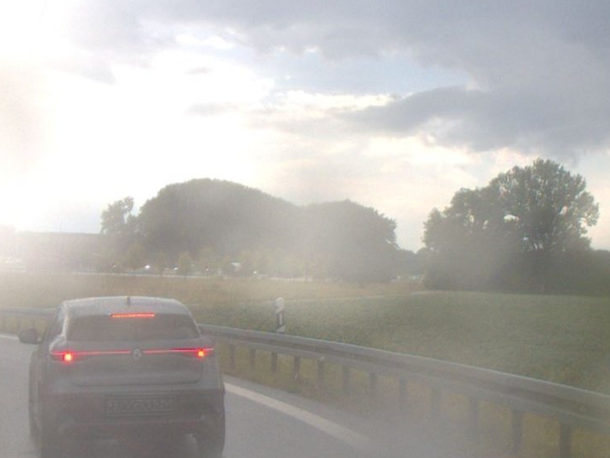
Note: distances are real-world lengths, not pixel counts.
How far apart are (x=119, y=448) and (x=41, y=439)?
26.6 inches

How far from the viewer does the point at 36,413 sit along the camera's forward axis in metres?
11.5

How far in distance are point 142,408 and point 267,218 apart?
11.2m

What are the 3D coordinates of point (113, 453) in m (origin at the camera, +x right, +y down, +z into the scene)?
(-1.66, 1.85, 11.58)

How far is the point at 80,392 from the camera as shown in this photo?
11598 millimetres

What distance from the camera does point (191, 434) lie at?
38.6 ft

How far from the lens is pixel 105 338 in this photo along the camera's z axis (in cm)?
1171

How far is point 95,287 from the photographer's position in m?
11.5

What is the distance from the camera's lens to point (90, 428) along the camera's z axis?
11560mm

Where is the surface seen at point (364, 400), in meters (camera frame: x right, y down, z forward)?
(0.77, 2.15, 17.71)

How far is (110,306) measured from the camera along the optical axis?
38.4 ft

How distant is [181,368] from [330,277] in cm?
1118

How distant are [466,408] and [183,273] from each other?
6.74m

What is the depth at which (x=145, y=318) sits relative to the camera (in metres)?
11.8

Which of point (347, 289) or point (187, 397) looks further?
point (347, 289)

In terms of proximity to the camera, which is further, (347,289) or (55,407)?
(347,289)

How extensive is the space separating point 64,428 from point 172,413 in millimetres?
950

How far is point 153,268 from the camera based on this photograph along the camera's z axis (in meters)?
11.6

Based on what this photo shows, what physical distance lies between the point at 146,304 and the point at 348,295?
11109 mm

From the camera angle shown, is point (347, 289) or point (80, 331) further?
point (347, 289)

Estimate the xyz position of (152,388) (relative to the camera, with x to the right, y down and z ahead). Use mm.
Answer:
(-1328, 1325, 11709)
